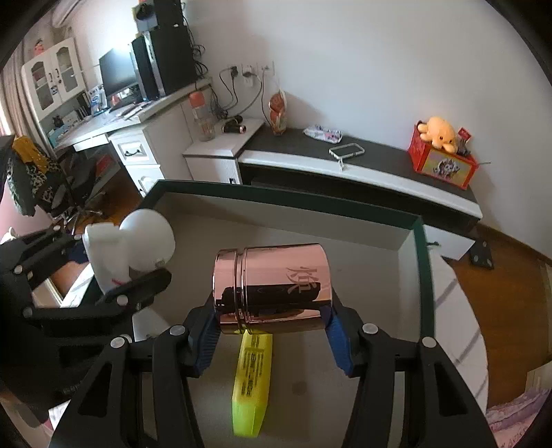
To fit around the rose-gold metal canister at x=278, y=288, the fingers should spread 5.1 cm.
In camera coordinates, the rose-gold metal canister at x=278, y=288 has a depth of 8.7 cm.
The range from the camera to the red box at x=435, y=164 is 69.5 cm.
